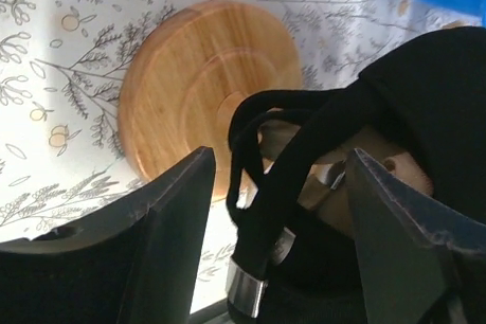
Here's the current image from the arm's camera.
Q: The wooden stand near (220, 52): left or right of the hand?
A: Left
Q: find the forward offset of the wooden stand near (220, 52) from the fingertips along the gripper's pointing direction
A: 12.4 cm
